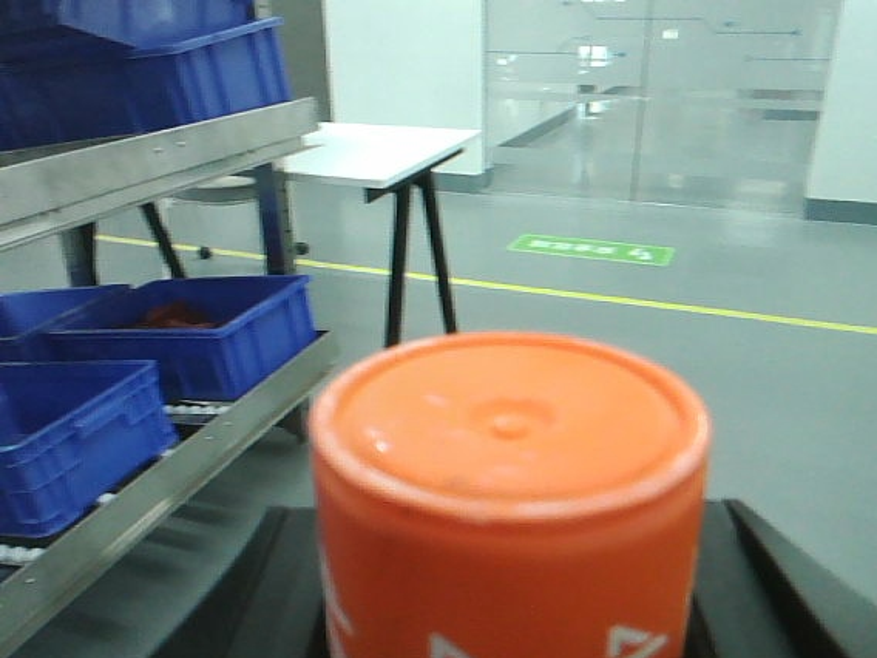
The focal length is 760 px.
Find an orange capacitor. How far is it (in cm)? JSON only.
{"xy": [510, 541], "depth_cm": 7.1}
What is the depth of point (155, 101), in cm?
116.9
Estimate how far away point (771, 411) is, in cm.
227.1
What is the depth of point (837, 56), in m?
3.785
